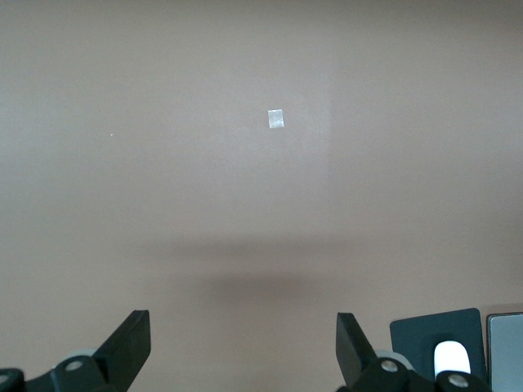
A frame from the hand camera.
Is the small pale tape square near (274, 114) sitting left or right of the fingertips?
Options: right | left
right

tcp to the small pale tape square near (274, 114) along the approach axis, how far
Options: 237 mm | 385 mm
385 mm

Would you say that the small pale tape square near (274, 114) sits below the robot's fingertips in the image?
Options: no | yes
no

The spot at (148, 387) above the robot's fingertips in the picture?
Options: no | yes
no

